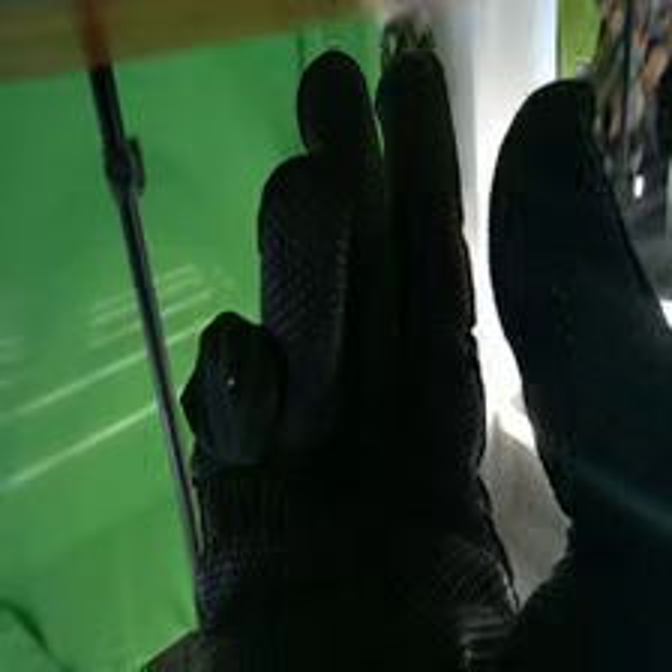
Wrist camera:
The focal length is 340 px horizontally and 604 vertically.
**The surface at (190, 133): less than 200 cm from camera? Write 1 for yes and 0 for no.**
1

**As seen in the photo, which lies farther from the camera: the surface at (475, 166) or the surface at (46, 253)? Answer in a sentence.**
The surface at (475, 166), it's more distant.

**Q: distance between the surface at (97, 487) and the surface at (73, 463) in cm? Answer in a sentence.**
It comes to 8.1 cm.

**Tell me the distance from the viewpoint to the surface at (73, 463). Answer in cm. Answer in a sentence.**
Its depth is about 106.7 cm.

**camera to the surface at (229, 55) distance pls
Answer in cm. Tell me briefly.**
Around 111.7 cm.

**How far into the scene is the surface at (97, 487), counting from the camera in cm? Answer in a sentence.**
It's 110.4 cm away.

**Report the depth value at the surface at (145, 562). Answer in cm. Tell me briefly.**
119.3 cm, roughly.

